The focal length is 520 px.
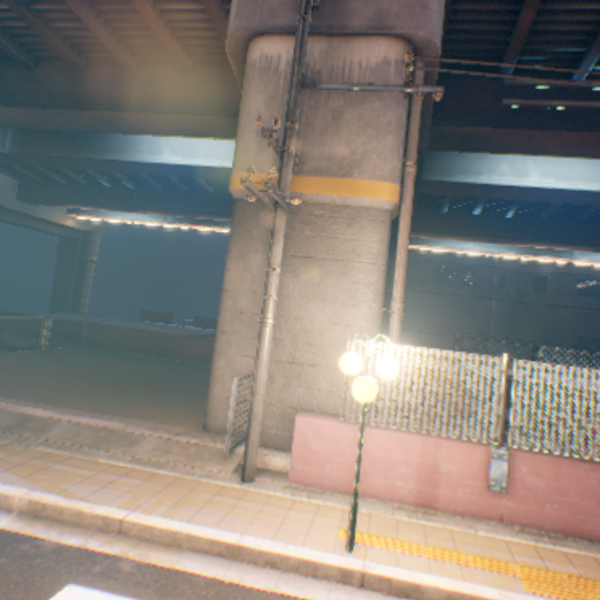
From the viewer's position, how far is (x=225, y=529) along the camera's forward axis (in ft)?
20.4

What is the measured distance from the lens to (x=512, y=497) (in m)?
7.44

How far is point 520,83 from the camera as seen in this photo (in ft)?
41.4

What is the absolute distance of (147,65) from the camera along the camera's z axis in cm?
1486

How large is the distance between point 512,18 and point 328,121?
17.2ft

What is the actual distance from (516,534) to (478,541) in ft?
2.28

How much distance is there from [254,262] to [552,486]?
5916 millimetres

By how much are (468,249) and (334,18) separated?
2698 cm

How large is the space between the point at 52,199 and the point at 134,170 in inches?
587

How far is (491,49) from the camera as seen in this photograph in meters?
12.1

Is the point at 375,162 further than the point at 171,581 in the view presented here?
Yes

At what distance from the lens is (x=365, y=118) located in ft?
30.9

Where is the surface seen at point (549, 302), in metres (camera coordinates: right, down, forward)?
(23.07, 0.00, 48.25)

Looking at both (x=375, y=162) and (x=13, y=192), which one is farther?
(x=13, y=192)

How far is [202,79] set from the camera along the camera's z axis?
14.5 meters

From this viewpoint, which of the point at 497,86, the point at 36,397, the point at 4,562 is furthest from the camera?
the point at 497,86

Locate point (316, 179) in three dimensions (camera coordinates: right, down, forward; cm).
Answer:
(32, -230, 955)

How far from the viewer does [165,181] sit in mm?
31301

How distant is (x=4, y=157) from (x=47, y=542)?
71.7 ft

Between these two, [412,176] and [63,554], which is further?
[412,176]

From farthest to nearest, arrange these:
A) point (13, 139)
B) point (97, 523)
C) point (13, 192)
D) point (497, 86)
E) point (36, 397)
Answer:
point (13, 192)
point (13, 139)
point (497, 86)
point (36, 397)
point (97, 523)

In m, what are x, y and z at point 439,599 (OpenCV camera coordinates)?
(1.41, 2.98, 5.55)

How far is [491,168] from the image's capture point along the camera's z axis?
1824 cm
